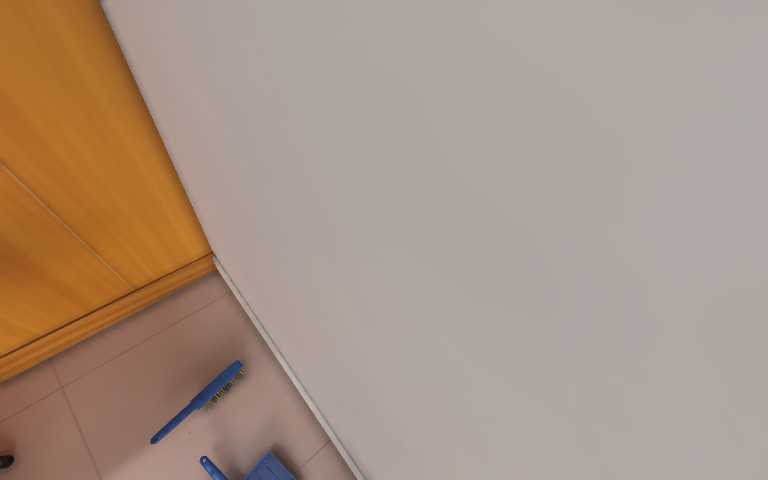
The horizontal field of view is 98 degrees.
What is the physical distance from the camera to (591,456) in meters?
0.149

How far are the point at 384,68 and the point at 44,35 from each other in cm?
67.4

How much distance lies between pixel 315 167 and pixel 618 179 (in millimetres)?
174

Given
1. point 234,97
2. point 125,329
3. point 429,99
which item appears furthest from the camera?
point 125,329

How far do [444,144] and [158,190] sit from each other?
3.030 ft

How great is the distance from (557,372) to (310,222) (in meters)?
0.205

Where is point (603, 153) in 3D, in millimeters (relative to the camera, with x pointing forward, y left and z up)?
(87, -57, 22)

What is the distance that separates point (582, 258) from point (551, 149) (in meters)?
0.036

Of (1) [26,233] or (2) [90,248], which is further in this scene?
(2) [90,248]

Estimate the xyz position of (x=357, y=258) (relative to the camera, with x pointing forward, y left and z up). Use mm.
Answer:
(241, 19, -13)

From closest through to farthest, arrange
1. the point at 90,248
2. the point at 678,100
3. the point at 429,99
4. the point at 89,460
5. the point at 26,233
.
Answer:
1. the point at 678,100
2. the point at 429,99
3. the point at 26,233
4. the point at 90,248
5. the point at 89,460

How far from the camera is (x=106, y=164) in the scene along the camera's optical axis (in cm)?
70.5

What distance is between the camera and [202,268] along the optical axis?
1180 millimetres

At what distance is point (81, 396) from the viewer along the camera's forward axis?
97.4cm

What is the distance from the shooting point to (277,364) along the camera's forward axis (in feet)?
3.686

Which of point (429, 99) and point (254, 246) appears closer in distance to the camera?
point (429, 99)

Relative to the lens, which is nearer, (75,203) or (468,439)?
(468,439)

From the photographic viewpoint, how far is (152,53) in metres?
0.421

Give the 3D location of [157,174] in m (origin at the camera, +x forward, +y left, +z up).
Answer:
(0.802, 0.540, 0.156)

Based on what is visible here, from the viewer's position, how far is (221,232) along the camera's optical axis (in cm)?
75.4

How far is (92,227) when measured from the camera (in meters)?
0.792

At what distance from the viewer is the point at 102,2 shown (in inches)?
20.13

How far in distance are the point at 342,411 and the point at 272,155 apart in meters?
0.565
